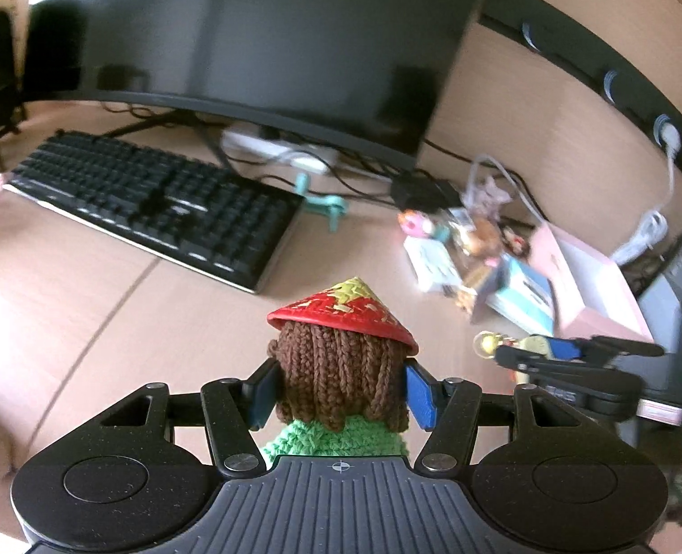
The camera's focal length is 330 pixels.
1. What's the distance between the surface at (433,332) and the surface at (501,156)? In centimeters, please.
about 33.1 cm
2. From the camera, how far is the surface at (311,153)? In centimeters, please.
about 45.2 cm
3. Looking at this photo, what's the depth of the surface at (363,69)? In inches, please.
about 12.5 in
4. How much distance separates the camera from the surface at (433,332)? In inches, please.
about 12.9 in
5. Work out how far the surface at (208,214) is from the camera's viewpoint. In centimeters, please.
about 30.9 cm
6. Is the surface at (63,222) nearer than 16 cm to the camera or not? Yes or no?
no
